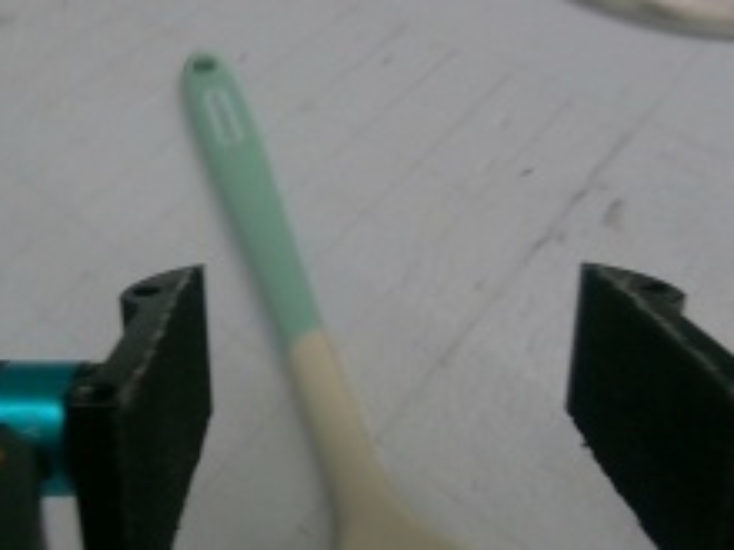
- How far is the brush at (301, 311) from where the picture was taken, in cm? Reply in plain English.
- Measured from the camera, the brush at (301, 311) is 16.5 cm away.
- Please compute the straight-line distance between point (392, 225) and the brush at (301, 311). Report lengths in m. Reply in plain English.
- As the crow flies, point (392, 225) to the brush at (301, 311) is 0.034 m.
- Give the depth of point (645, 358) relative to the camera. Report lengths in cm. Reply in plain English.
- Relative to the camera, point (645, 358) sits at a depth of 8.5 cm.
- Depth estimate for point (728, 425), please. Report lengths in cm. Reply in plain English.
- Measured from the camera, point (728, 425) is 7.2 cm away.
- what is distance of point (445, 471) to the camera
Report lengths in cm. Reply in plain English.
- Looking through the camera, point (445, 471) is about 14.4 cm away.
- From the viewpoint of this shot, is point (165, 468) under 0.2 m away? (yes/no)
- yes
